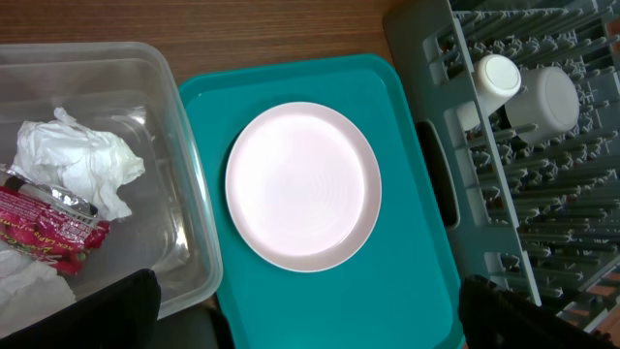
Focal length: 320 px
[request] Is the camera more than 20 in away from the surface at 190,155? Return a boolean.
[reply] False
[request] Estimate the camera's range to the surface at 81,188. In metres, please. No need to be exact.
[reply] 0.25 m or so.
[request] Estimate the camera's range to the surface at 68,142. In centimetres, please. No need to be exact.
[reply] Around 24 cm.
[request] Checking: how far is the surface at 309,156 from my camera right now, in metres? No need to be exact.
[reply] That's 0.37 m.
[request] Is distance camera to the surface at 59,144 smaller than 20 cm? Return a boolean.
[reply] False
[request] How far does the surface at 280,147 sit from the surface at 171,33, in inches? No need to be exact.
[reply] They're about 7 in apart.
